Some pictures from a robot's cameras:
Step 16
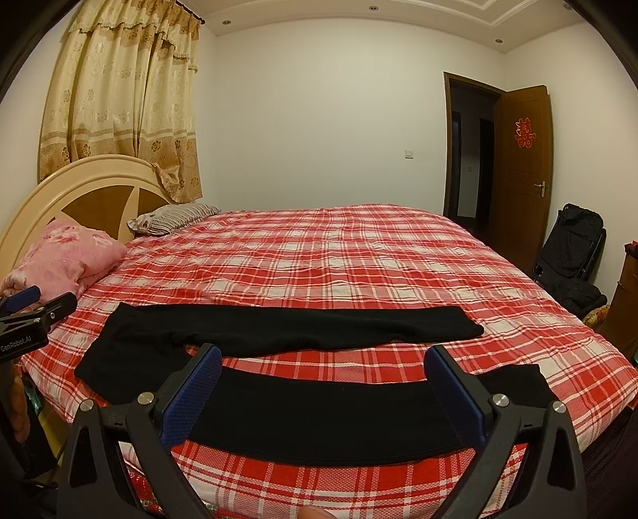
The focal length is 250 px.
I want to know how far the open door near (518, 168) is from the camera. It's 1.827 metres away.
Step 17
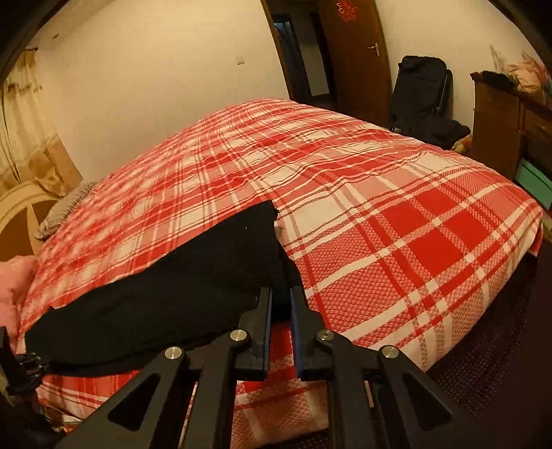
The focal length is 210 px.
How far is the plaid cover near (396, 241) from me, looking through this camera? The depth is 0.134 metres.
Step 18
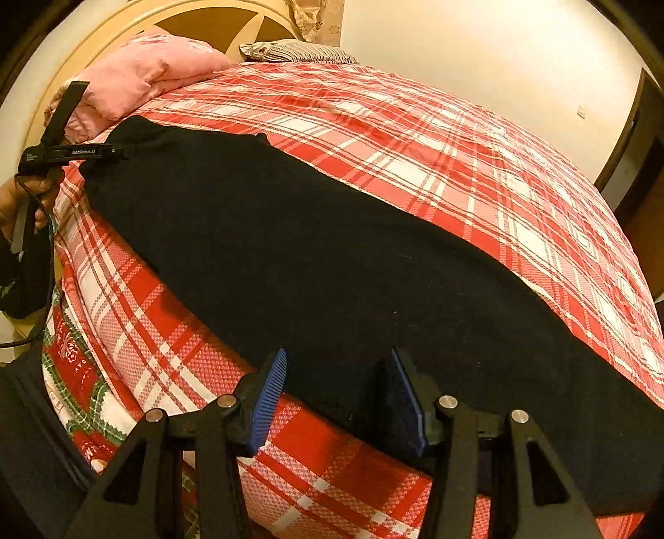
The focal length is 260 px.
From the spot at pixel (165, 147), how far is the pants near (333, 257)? About 0.260 metres, straight-line.
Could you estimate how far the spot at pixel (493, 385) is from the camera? It's roughly 0.120 metres from the lens.
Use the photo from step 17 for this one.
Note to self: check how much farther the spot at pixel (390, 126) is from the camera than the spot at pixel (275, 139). 1.201 metres more distance.
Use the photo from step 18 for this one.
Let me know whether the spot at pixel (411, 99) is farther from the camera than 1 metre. no
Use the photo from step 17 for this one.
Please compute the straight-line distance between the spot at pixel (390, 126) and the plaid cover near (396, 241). The distance is about 2.226 metres.
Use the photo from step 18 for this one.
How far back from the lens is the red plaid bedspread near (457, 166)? 0.310 metres or so.
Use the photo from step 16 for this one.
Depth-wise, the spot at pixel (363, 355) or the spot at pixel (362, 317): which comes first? That's the spot at pixel (363, 355).
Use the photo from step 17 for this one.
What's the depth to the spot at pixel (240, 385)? The camera is 0.100 metres from the spot at pixel (240, 385).
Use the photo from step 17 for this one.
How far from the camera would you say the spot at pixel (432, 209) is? I'd say 0.140 metres.
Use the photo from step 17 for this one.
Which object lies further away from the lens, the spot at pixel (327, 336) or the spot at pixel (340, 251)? The spot at pixel (340, 251), I'd say.
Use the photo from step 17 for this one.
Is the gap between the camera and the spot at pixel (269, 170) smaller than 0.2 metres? no
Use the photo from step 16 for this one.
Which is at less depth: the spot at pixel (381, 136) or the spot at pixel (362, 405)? Going with the spot at pixel (362, 405).
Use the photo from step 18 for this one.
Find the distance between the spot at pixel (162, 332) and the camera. 0.142 metres from the camera.
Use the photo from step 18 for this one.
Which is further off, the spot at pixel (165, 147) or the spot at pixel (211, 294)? My answer is the spot at pixel (165, 147).
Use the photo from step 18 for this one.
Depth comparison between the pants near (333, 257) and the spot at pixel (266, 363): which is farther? Farther: the pants near (333, 257)
